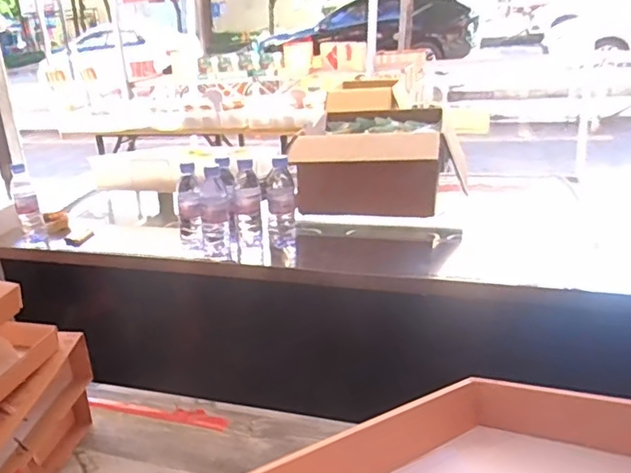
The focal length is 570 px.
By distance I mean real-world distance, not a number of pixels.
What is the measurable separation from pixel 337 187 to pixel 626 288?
5.068ft

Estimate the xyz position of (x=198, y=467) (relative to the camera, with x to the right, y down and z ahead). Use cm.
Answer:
(-15.4, 30.3, 70.9)

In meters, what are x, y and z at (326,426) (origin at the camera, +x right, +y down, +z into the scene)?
(0.012, 0.266, 0.791)

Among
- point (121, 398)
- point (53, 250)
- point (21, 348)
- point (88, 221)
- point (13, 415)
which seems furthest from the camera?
point (88, 221)

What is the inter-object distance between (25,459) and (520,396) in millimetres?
613

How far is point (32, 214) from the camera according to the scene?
4.148 ft

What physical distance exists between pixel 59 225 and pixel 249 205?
0.541m

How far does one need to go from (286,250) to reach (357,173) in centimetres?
26.4

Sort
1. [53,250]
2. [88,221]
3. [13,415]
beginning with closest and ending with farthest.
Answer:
[13,415] → [53,250] → [88,221]

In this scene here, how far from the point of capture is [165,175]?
151.7 centimetres

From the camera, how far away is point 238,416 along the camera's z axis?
31.74 inches

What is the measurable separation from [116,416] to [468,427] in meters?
0.499

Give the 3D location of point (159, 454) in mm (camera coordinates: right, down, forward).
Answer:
(-211, 294, 723)

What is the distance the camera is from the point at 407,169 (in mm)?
1285

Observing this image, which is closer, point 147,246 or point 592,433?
point 592,433

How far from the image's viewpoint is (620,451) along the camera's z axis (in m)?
0.696

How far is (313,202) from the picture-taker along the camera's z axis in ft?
4.633

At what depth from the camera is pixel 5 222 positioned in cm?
129.7

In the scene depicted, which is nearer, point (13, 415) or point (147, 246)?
point (13, 415)

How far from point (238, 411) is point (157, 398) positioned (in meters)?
0.134

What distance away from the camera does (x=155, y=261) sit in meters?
1.160

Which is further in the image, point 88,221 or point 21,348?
point 88,221

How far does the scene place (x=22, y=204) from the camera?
1267 millimetres
